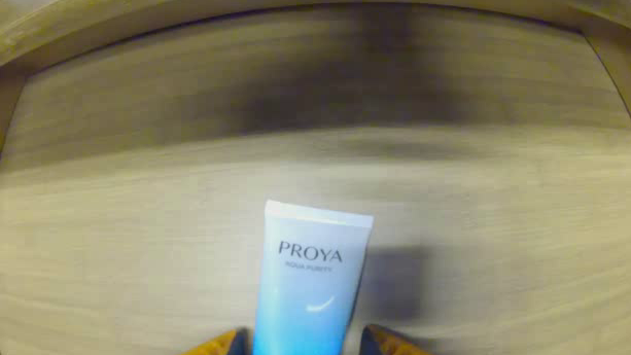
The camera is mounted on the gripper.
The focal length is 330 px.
When you look at this photo, can you tell me which of the two, the surface at x=172, y=309 or the surface at x=394, y=37, is positioned farther away from the camera that took it? Use a full sentence.
Between the surface at x=172, y=309 and the surface at x=394, y=37, the one lying at greater depth is the surface at x=394, y=37.

Looking at this photo, what's the depth of the surface at x=492, y=172? Tell me briefly.
The depth at the surface at x=492, y=172 is 6 inches.

Report the depth value at the surface at x=465, y=198. Use a full sentence.
Along the camera's viewing axis, the surface at x=465, y=198 is 6 inches out.

